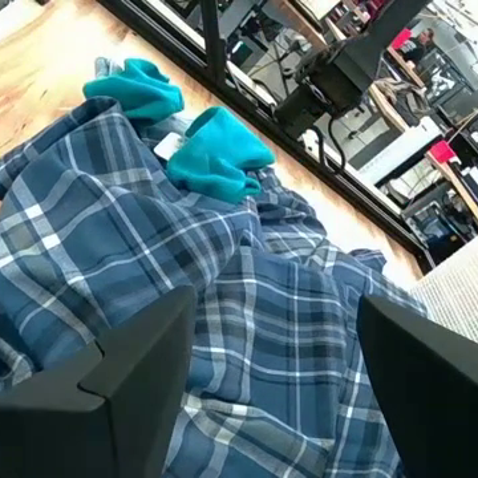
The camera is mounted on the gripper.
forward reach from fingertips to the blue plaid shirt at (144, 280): 4 centimetres
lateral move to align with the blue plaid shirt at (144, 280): 4 centimetres left
